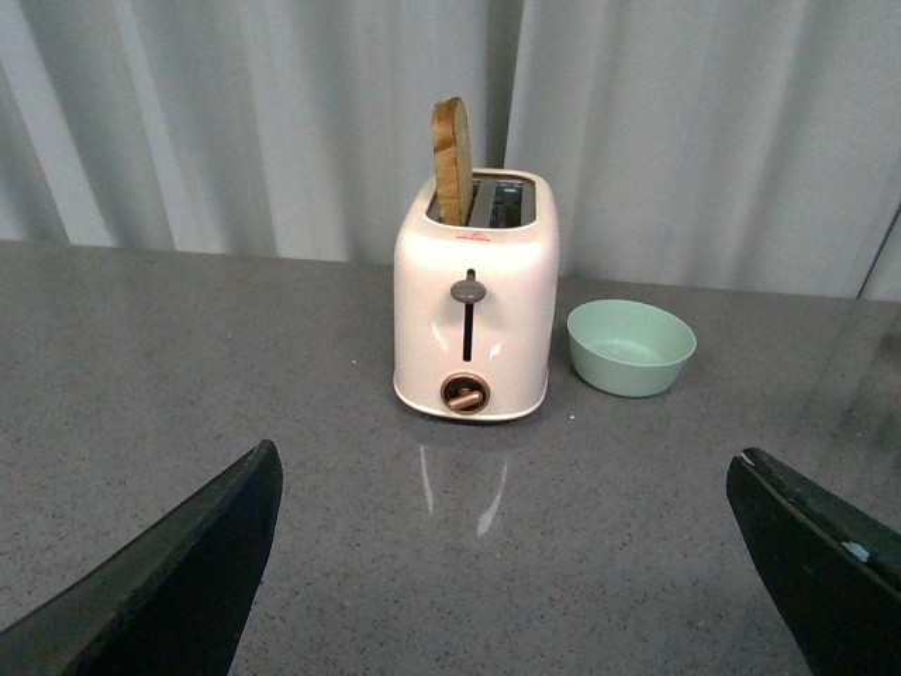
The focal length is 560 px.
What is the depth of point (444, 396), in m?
0.447
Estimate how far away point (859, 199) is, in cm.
65.2
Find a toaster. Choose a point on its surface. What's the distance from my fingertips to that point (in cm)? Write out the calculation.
Where the fingertips would meet: pixel (499, 464), depth ≈ 10.2 cm
Toaster: pixel (476, 282), depth ≈ 38.9 cm
Ahead = object depth - fingertip depth = 38.9 - 10.2 = 28.7 cm
Right of the fingertips ≈ 0.9 cm
Down from the fingertips ≈ -6.5 cm
Total distance = sqrt(ahead^2 + right^2 + down^2) = sqrt(28.7^2 + 0.9^2 + (-6.5)^2) = 29.4 cm
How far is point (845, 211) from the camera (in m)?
0.662
